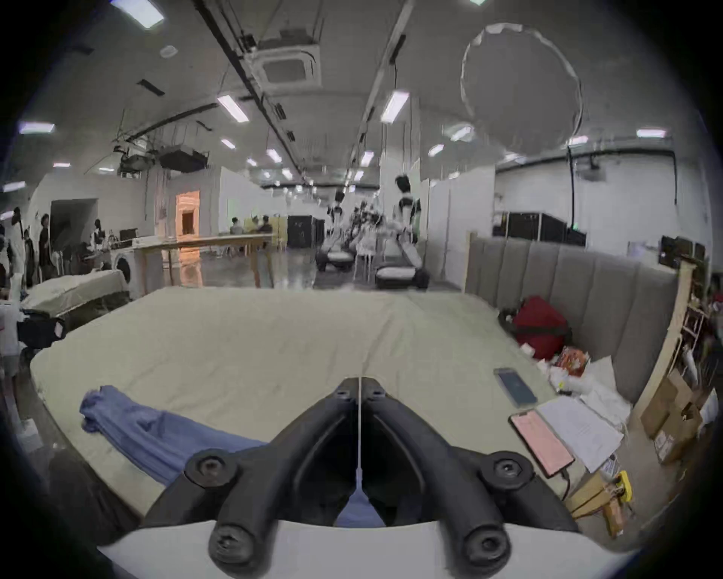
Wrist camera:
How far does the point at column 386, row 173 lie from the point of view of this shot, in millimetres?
5516 millimetres
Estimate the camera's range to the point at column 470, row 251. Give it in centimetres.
115.9 centimetres
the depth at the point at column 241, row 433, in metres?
0.266 metres
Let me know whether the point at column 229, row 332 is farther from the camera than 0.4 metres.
yep
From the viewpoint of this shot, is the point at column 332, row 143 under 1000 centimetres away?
yep
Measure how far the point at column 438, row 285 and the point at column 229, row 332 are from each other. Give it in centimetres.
322.7 centimetres
